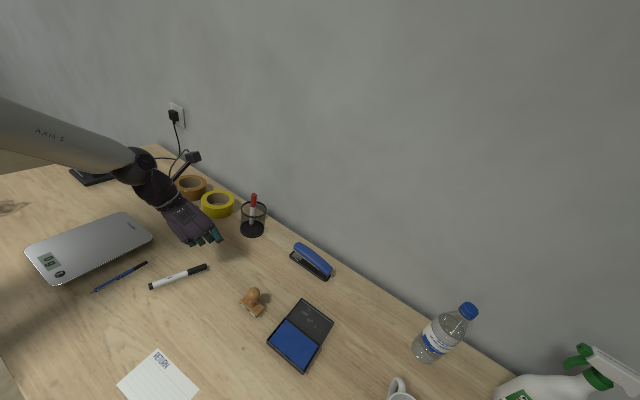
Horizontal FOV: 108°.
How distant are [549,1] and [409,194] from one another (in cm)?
39.1

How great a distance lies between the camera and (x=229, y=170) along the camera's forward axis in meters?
0.937

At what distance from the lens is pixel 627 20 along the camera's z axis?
1.072 feet

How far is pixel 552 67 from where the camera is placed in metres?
0.381

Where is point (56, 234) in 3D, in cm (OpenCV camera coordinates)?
(-72.2, 9.5, 64.3)

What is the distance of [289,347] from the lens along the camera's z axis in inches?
21.19

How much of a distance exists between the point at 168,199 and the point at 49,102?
2.236 meters

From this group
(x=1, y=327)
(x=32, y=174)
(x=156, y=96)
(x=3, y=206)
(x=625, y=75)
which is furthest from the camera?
(x=156, y=96)

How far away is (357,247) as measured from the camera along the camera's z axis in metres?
0.749

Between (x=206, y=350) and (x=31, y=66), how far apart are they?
96.64 inches

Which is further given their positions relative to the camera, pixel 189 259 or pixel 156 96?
pixel 156 96

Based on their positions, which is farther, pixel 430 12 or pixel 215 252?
pixel 215 252

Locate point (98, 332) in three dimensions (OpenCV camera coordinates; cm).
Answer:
(-46.4, 27.8, 49.1)

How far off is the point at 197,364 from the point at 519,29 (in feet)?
2.803

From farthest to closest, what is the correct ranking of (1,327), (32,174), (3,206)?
(32,174) → (3,206) → (1,327)

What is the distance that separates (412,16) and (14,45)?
2723mm

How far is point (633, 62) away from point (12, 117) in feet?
2.811

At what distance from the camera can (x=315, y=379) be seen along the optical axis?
512 mm

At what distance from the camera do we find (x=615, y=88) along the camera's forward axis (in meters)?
0.356

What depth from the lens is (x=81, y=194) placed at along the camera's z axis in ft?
2.538

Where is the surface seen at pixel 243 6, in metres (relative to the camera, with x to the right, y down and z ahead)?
(-0.203, -0.512, 0.621)

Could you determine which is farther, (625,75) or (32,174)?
(32,174)

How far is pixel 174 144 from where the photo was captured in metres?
1.074
